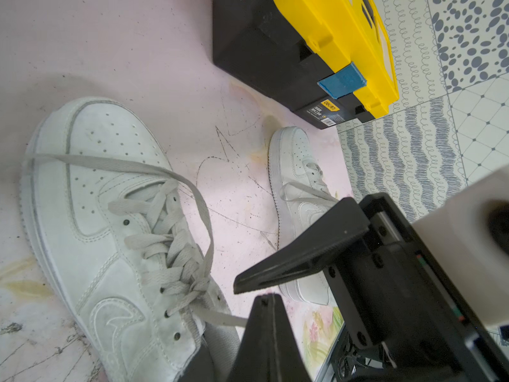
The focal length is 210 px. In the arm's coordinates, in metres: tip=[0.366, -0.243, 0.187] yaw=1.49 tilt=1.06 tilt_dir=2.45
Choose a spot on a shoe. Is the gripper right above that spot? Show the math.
Shoe: pixel (123, 263)
Going straight down, the gripper lands at: (192, 293)
Error right in the picture: about -0.035 m
Error up in the picture: about 0.018 m
Picture right, in the arm's axes = (cos(yaw), sin(yaw)) = (cos(1.49), sin(1.49)) = (0.081, 0.997)
Picture up, in the arm's axes = (-sin(yaw), cos(yaw)) = (-0.997, 0.081)
Move = error right * picture right + error up * picture up = -0.035 * (0.081, 0.997) + 0.018 * (-0.997, 0.081) = (-0.021, -0.033) m
Target = tip + move = (0.366, -0.243) + (-0.021, -0.033) = (0.345, -0.276) m
Distance to move = sqrt((-0.021)^2 + (-0.033)^2) = 0.039 m
Lined up (within 0.02 m)? 0.039 >= 0.02, so no
